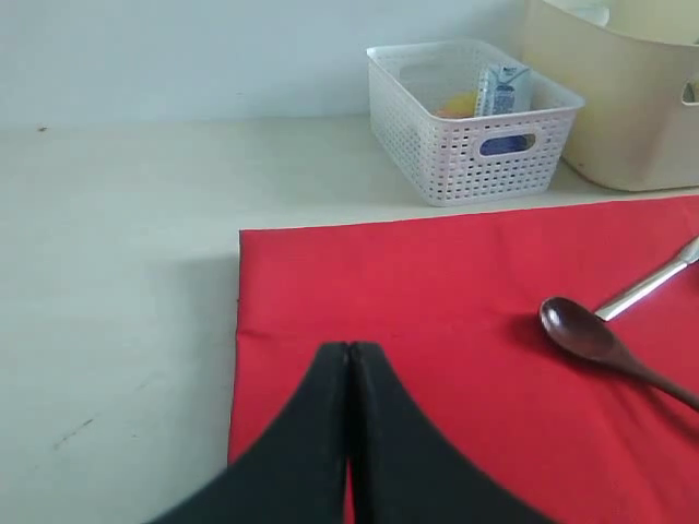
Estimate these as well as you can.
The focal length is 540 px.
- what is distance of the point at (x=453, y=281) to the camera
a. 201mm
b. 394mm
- b
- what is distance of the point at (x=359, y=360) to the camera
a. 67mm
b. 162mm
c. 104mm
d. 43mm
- c
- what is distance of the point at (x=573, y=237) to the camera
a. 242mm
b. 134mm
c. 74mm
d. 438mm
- d
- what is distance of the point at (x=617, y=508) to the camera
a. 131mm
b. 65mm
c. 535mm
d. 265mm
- d
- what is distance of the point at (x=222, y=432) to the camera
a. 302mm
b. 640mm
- a
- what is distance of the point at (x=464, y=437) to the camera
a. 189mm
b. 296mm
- b
